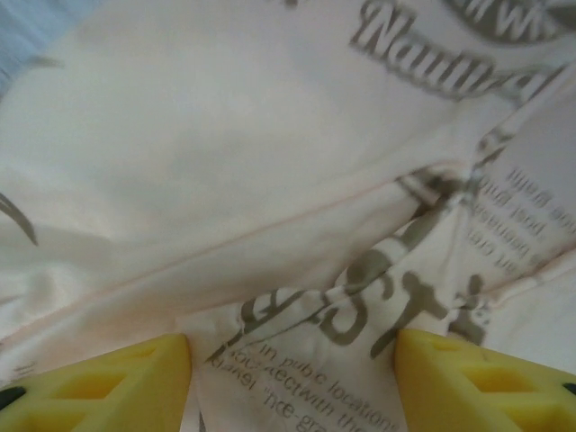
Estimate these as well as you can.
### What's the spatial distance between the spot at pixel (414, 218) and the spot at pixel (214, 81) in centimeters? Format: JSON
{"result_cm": 6.5}

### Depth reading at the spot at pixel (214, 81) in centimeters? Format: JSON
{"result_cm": 9.3}

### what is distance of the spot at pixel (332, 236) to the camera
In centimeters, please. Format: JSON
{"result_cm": 9.6}

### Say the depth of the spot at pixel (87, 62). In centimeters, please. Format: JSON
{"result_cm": 9.3}

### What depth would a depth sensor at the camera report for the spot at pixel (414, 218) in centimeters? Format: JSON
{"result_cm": 9.5}

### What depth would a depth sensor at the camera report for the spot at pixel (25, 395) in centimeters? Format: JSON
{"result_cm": 6.3}

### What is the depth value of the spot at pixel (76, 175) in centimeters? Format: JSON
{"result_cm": 9.6}

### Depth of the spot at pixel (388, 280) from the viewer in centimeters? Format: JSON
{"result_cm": 9.0}

